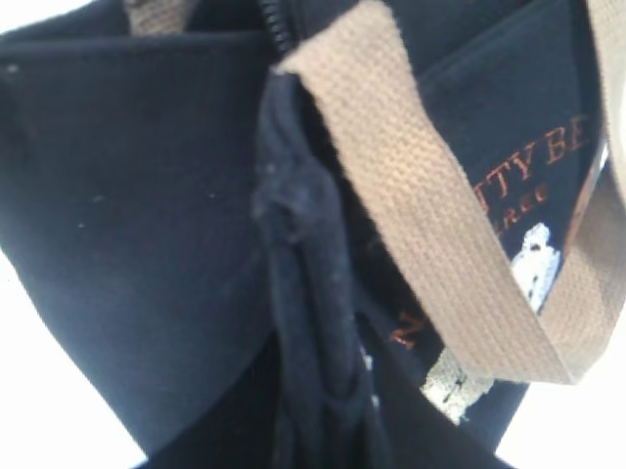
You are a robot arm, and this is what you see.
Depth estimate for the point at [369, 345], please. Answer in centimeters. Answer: 9.8cm
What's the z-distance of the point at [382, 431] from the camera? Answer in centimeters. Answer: 7.0cm
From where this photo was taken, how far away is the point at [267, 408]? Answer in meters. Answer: 0.076m
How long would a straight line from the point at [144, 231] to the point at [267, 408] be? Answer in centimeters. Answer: 5.6cm
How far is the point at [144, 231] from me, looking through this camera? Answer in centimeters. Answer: 11.3cm
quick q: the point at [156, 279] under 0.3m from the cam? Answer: yes
